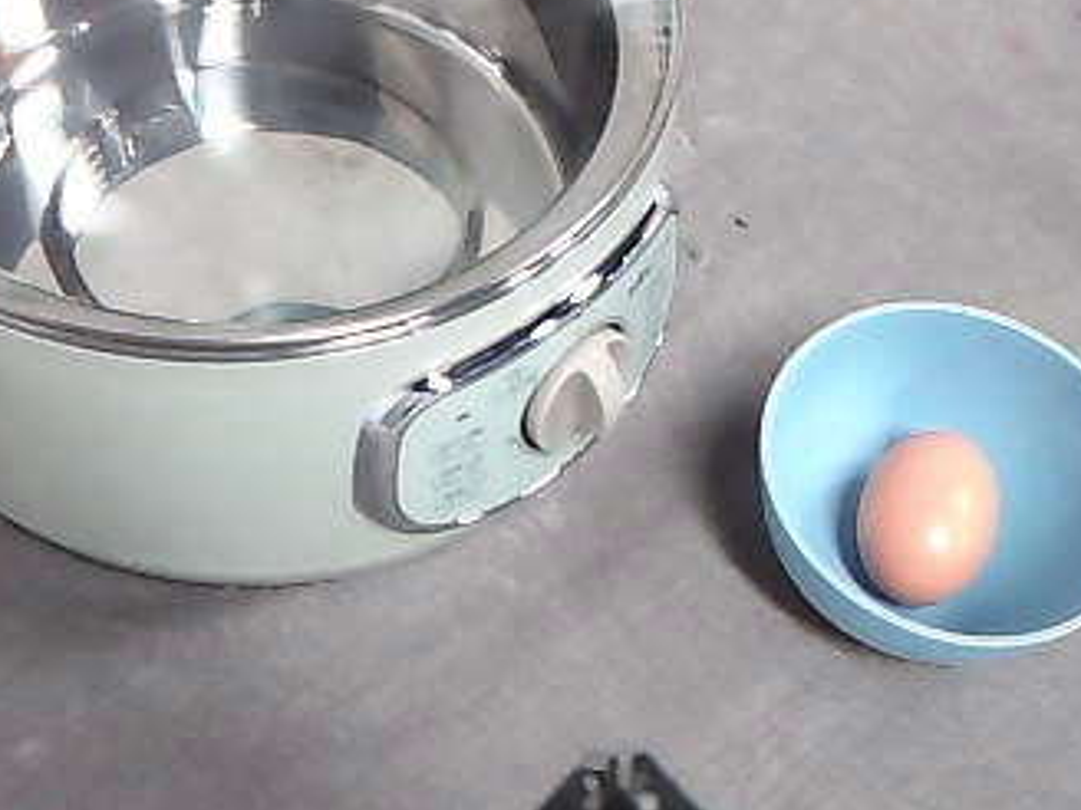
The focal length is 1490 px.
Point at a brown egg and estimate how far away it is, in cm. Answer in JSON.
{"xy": [934, 502], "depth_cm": 45.3}
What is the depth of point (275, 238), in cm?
49.2
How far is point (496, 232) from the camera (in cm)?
49.3
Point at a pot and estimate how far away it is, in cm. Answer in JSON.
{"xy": [209, 57], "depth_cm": 48.9}
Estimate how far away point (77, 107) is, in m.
0.47
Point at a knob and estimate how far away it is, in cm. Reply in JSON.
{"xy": [581, 393], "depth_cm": 39.4}
